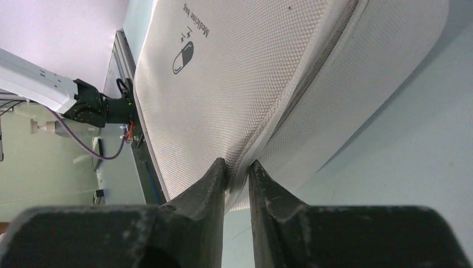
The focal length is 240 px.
The separation between the fingertips and the kit @ column 234, row 72 measures 5.7 cm.
